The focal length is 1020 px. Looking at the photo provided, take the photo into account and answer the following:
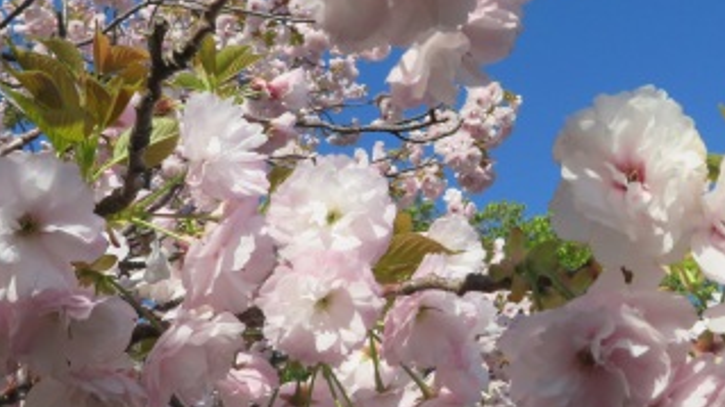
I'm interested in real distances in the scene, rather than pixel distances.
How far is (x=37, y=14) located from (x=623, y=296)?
7828 millimetres

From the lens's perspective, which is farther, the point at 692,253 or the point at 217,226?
the point at 217,226

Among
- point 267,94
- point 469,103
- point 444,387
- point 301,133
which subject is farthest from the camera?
point 469,103

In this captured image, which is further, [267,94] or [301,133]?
[301,133]

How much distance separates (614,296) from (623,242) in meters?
0.06

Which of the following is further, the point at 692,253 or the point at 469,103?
the point at 469,103

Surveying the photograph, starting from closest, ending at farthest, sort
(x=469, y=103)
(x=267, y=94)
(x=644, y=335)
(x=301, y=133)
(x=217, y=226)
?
(x=644, y=335), (x=217, y=226), (x=267, y=94), (x=301, y=133), (x=469, y=103)

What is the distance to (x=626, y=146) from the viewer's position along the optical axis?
111 cm

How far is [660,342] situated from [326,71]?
8634 mm

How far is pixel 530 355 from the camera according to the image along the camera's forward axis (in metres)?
1.15

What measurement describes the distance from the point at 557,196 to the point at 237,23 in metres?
7.34

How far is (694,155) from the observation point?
109 centimetres

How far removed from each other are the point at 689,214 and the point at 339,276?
48 centimetres

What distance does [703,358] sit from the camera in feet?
3.68

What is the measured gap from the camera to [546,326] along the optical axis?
1.12 metres

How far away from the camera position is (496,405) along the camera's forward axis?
135 cm

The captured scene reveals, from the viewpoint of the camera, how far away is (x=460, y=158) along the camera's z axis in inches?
367

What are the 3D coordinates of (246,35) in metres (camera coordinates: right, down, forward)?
(-0.79, -1.17, 7.24)

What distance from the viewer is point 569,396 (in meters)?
1.14

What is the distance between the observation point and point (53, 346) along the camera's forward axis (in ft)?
4.34

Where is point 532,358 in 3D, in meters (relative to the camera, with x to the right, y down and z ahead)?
(0.19, 0.18, 1.15)

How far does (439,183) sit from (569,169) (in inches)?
345

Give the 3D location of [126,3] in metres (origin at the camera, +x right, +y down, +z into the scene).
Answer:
(-1.94, -1.66, 8.77)
